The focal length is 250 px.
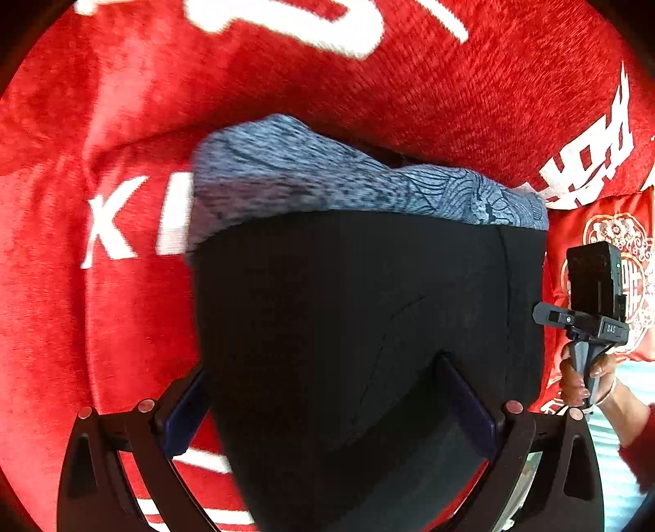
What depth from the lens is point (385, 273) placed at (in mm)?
93

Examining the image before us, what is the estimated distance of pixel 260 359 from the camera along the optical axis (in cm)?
7.2

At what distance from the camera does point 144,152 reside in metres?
0.119

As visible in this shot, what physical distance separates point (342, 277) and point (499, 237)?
5.33 inches

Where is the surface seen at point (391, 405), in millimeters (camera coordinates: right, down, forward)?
(25, 50, 88)

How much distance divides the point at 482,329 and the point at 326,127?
0.142 m

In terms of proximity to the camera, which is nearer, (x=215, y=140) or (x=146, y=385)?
(x=215, y=140)

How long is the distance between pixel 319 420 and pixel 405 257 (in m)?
0.069

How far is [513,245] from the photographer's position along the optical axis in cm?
15.5

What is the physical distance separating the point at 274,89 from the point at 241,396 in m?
0.118

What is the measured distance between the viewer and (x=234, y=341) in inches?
2.81

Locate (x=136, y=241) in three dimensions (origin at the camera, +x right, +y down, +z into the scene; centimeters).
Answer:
(-11.7, -2.2, 12.0)

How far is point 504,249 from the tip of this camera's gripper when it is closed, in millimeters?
139

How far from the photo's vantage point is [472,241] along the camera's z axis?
12.8 cm

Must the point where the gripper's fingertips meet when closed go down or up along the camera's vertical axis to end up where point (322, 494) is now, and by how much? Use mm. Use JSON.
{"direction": "down", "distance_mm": 47}

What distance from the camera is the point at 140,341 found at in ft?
0.385

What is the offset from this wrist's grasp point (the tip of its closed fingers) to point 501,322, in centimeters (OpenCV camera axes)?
(11.7, -0.4, 1.1)

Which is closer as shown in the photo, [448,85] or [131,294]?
[448,85]

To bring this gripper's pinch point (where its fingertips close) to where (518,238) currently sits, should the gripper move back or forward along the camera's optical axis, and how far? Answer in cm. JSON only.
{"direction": "forward", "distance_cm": 3.0}

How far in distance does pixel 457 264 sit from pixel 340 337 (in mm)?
78

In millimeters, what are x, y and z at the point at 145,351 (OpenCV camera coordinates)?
(-110, 44, 118)

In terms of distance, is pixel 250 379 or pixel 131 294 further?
pixel 131 294

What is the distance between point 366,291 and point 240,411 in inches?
2.31

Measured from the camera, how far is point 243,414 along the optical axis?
0.069 m

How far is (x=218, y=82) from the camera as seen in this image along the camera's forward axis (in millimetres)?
73
